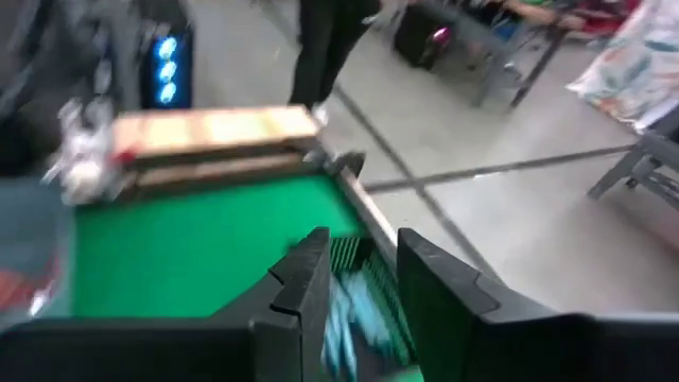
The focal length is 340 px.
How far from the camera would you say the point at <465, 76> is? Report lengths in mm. Looks like 3522 millimeters.
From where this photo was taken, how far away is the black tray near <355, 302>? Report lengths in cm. It's roughly 38.5 centimeters from the lens.
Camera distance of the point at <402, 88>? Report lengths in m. Around 2.972 meters.
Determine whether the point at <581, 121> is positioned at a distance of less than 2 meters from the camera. no
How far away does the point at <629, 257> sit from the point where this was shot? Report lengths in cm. 207.9 centimeters.
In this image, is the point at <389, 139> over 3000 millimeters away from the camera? no
